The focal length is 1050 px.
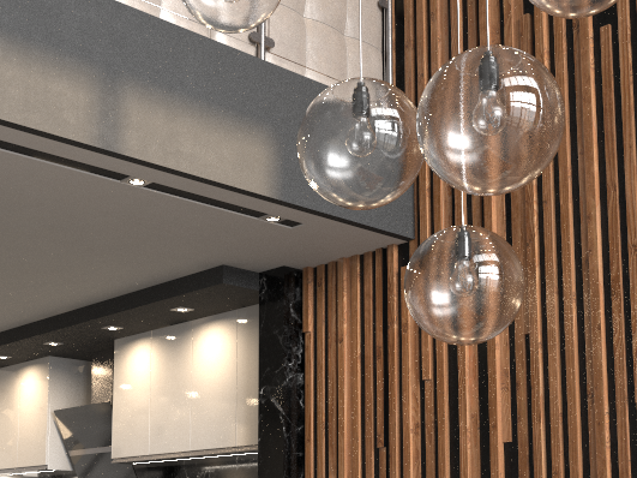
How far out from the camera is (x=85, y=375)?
777cm

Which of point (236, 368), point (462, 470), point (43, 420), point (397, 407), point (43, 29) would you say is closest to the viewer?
point (43, 29)

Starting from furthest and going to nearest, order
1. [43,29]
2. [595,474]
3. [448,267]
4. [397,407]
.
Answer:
[397,407], [595,474], [43,29], [448,267]

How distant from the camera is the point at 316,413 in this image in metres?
5.38

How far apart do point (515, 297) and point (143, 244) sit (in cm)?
335

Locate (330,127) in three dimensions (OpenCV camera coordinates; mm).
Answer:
(20, -191, 1895)

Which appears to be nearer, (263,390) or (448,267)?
(448,267)

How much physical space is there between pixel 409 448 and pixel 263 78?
179 centimetres

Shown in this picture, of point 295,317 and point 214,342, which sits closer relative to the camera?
point 295,317

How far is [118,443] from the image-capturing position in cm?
674

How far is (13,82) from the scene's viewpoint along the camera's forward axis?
3733 millimetres

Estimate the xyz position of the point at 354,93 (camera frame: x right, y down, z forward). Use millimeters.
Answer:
(62, -253, 1911)

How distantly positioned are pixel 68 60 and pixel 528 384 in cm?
228

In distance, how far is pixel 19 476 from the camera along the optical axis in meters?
8.12

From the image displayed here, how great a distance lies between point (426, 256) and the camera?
6.78ft

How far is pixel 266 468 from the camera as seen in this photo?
5.35 metres

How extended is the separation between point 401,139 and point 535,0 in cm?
44

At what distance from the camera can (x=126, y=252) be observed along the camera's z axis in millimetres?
5307

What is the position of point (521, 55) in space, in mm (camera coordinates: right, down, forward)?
(315, -281, 1715)

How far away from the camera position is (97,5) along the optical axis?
407 centimetres

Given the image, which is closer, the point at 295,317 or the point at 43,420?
the point at 295,317

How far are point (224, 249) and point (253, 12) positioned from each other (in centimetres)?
350

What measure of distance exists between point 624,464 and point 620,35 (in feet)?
5.73
